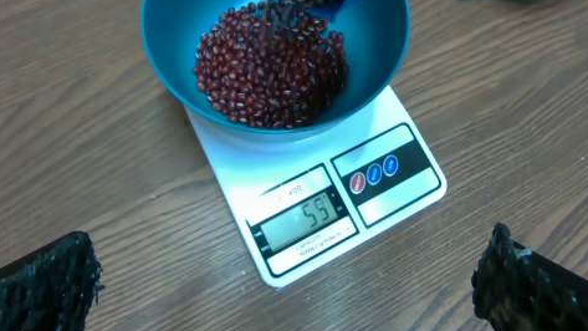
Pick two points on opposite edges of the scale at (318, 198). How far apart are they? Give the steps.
Actual span ≈ 15.0 cm
Edges: (227, 201), (408, 116)
Span in the image = √((408 − 227)² + (201 − 116)²) = 200 px
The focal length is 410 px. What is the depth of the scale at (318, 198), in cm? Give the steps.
Distance from the camera = focal length × actual span ÷ span in the image = 410 × 15.0 ÷ 200 = 30.8 cm
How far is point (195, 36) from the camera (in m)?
0.301
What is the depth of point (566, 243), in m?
0.300
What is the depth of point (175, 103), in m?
0.331
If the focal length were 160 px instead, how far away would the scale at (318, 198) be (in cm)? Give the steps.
Distance from the camera = focal length × actual span ÷ span in the image = 160 × 15.0 ÷ 200 = 12.0 cm
